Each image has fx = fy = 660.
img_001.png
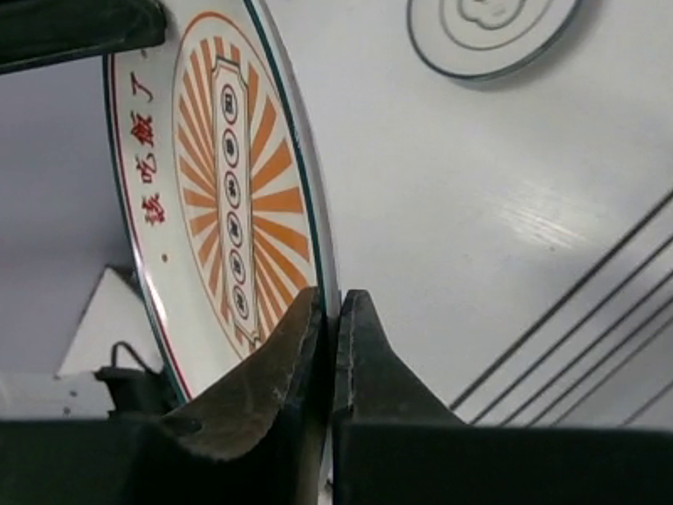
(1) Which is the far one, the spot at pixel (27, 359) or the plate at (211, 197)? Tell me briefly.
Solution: The spot at pixel (27, 359) is the more distant one.
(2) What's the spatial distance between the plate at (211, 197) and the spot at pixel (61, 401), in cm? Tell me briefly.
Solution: I'd say 44.1 cm.
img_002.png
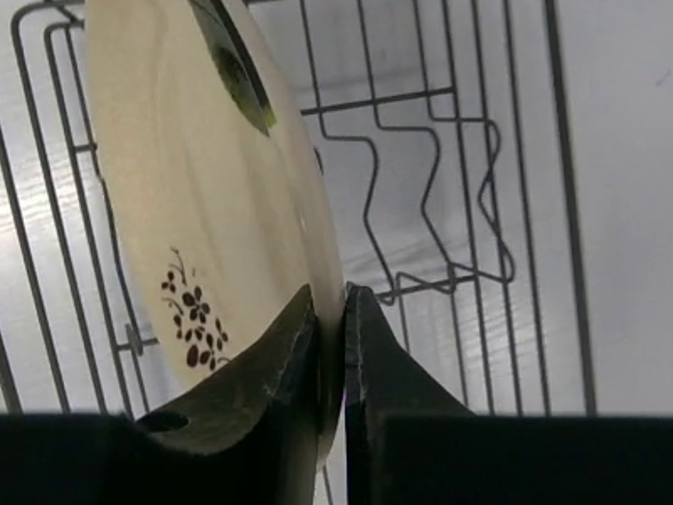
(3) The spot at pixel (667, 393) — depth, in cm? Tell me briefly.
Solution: Looks like 42.9 cm.
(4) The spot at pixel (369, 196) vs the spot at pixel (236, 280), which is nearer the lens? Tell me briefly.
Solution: That would be the spot at pixel (236, 280).
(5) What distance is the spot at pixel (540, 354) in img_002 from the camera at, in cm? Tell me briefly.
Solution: Somewhere near 40.9 cm.
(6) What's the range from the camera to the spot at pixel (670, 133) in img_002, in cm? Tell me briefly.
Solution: Roughly 39.6 cm from the viewpoint.
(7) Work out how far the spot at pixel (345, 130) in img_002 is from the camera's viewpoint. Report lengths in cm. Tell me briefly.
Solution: Depth: 36.4 cm.
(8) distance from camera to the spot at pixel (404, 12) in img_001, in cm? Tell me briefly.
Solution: About 66.1 cm from the camera.
